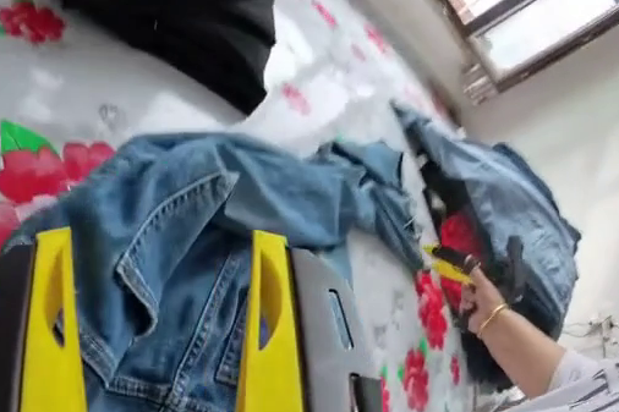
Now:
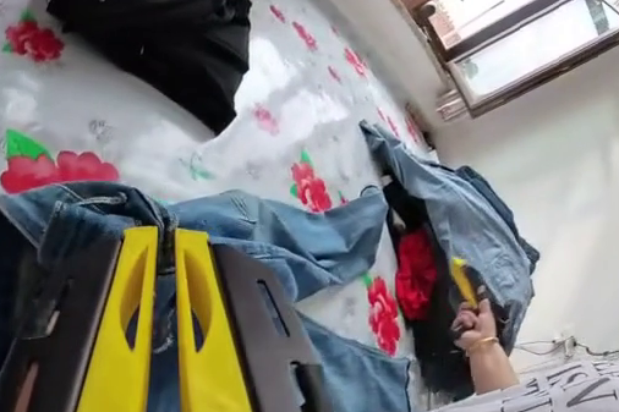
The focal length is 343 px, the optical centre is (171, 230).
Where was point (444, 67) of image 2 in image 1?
[465, 42]
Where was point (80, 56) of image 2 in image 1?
[84, 36]
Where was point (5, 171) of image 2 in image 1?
[0, 170]
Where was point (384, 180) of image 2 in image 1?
[420, 160]
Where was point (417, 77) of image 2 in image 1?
[439, 53]
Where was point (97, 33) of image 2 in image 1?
[102, 8]
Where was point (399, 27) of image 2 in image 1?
[416, 3]
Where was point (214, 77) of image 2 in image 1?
[240, 51]
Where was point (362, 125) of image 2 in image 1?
[392, 103]
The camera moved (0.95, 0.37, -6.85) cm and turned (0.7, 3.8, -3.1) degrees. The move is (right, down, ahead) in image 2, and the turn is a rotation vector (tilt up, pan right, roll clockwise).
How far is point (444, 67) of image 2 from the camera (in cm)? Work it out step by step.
In image 1: (465, 42)
Lens distortion: too large to triangulate
Estimated depth ≈ 180.7 cm
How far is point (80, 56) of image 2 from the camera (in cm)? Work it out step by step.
In image 1: (84, 36)
Lens distortion: too large to triangulate
Estimated depth ≈ 45.3 cm
